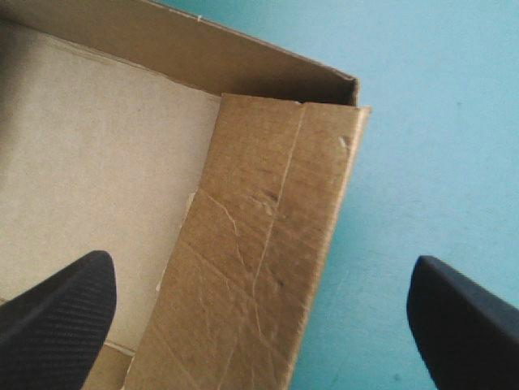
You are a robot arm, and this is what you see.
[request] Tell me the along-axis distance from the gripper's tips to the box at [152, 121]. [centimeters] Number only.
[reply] 15.0
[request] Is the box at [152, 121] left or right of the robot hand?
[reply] left
